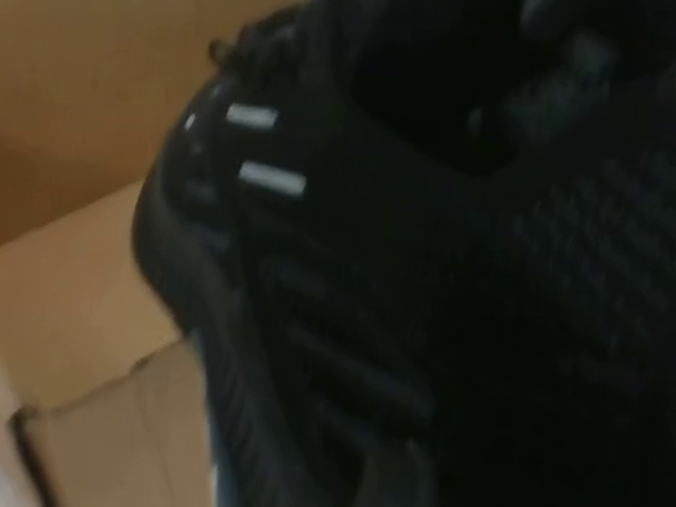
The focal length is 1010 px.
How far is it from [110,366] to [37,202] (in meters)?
0.099

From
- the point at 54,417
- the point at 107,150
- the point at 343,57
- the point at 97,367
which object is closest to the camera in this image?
the point at 343,57

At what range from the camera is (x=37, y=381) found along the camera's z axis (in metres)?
0.435

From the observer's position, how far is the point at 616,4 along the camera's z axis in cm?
13.5

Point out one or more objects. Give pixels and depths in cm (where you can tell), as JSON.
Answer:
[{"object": "shoe", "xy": [514, 324]}, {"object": "box", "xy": [14, 222], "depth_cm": 48.6}]

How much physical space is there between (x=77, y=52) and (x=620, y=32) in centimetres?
35.8

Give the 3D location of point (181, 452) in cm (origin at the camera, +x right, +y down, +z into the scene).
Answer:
(-4.8, 6.1, 30.5)

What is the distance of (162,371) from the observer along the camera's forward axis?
279 mm

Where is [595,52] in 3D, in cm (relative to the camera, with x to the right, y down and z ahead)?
(3.5, -2.7, 14.0)

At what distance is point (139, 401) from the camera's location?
0.278 metres

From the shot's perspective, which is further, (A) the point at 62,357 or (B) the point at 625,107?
(A) the point at 62,357

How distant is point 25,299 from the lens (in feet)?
1.536

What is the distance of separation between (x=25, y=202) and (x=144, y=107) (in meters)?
0.073

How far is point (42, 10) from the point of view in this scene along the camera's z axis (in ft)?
1.421

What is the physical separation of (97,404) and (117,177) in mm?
257

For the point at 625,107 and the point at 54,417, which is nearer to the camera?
the point at 625,107

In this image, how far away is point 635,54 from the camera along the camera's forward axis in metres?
0.139

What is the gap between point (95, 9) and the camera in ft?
1.475
